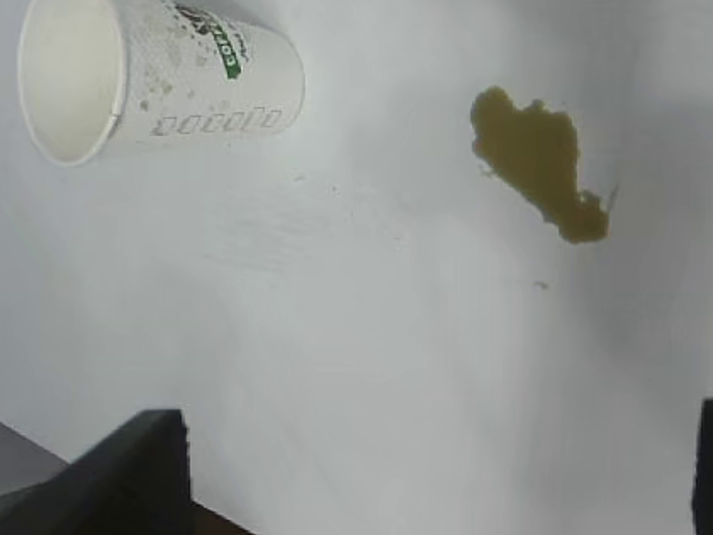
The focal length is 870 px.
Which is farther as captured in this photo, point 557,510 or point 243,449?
point 243,449

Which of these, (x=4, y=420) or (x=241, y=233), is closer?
(x=241, y=233)

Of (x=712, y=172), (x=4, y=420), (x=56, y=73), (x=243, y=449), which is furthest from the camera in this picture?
(x=4, y=420)

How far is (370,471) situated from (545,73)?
0.679 ft

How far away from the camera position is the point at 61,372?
60.3cm

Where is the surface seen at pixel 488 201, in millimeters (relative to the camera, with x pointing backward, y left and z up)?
(-375, -57, 29)

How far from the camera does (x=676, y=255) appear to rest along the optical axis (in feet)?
1.055

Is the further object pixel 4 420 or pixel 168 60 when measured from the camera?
pixel 4 420

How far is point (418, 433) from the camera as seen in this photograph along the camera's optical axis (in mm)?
408

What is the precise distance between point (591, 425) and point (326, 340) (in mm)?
147

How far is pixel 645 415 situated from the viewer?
0.334 m

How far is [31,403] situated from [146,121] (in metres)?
0.338

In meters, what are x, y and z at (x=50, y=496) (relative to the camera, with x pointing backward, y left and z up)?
(-0.095, 0.032, -0.024)

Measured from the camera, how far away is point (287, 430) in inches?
18.28

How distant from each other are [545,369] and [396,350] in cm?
8.0

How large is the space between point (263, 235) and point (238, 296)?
4.0 centimetres

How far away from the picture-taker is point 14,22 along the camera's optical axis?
617mm

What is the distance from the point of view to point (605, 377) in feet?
1.130

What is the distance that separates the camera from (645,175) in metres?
0.327

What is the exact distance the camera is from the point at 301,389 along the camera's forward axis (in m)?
0.456

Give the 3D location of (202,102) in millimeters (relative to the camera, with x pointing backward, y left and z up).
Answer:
(-385, 67, 72)

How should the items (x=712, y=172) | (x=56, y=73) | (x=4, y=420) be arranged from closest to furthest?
(x=712, y=172) < (x=56, y=73) < (x=4, y=420)

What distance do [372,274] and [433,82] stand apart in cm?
9.6
